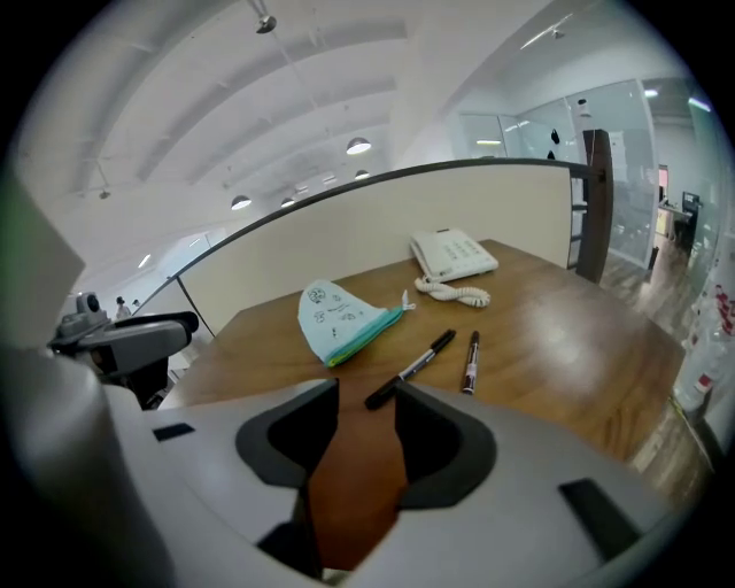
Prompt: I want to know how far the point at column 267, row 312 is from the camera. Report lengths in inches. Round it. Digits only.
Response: 20

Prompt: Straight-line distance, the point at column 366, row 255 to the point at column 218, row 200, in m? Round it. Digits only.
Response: 5.44

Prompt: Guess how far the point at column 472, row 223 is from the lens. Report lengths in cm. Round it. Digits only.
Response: 50

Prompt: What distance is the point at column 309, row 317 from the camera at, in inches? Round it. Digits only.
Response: 12

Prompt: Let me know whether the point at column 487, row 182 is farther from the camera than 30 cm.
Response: Yep

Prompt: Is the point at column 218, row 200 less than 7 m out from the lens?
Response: Yep

